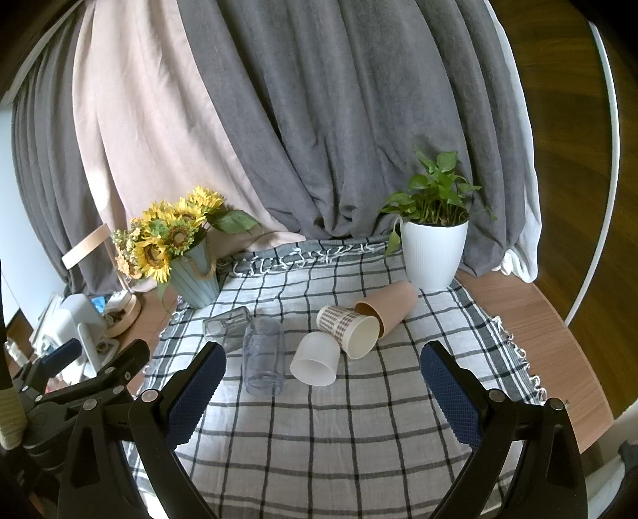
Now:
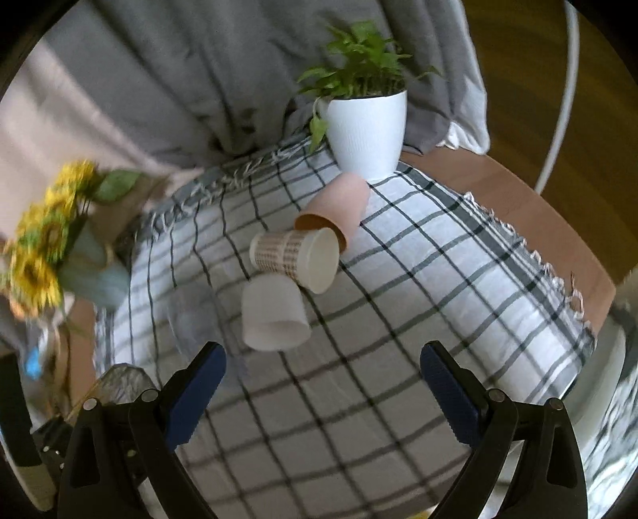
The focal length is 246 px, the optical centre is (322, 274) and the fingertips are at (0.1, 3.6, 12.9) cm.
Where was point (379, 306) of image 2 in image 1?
[389, 382]
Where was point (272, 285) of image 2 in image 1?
[323, 340]
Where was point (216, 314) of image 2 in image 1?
[277, 346]
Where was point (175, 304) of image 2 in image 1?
[250, 327]
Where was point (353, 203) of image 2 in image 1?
[401, 305]
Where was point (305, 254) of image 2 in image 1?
[351, 329]
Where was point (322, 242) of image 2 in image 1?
[365, 325]
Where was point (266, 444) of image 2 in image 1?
[268, 439]
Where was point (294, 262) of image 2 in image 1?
[343, 331]
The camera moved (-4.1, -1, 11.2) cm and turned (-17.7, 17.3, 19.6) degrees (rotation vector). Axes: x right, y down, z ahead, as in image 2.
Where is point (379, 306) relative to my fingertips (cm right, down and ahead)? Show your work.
Match in image 1: (389, 382)
Lens distortion: too large to triangulate
Depth ≈ 26.6 cm
Right of the camera ≈ 6.3 cm
Down from the camera ≈ 3.6 cm
Offset = (right, down, depth) - fingertips = (6.3, 3.6, 26.6) - (0.1, 3.6, 12.9) = (6.2, 0.0, 13.7) cm
Between the fingers? no
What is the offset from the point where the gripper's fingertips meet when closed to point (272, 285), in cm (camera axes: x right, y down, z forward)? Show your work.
Match in image 1: (323, 340)
Lens distortion: too large to triangulate
Depth ≈ 24.0 cm
Right of the camera = (x - centre x) × depth / focal length = (272 - 322) × 24.0 / 246 = -4.9 cm
Down from the camera = (y - centre y) × depth / focal length = (285 - 274) × 24.0 / 246 = 1.1 cm
Offset = (right, down, depth) - fingertips = (-4.9, 1.1, 24.0) - (0.1, 3.6, 12.9) = (-5.0, -2.5, 11.1) cm
Between the fingers? no
